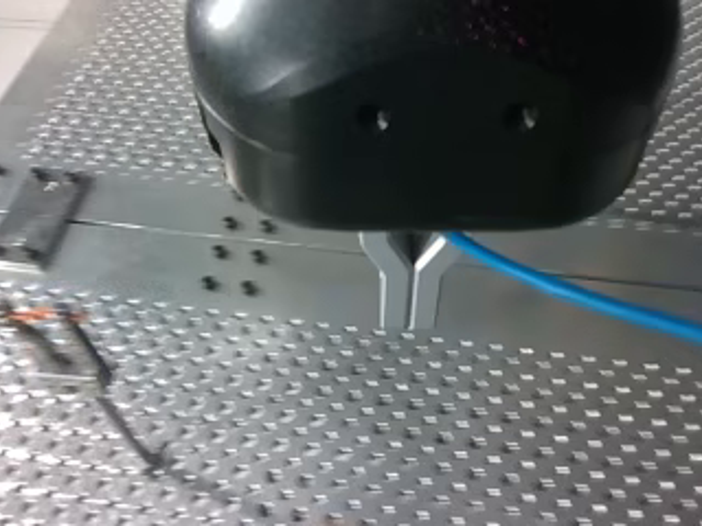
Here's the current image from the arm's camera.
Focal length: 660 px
depth diff the point at (202, 136) - the point at (308, 461):
0.188 meters
distance camera to the point at (1, 226):
0.530 meters
the point at (126, 191) z-depth:
0.555 meters
the point at (185, 136) camera range:
0.594 meters
foreground pick, the point at (49, 110) vs the point at (426, 395):
The point at (426, 395)
spatial distance the point at (126, 191) to the point at (1, 226):
0.098 meters
dist the point at (49, 110) to the point at (202, 136):
0.152 meters
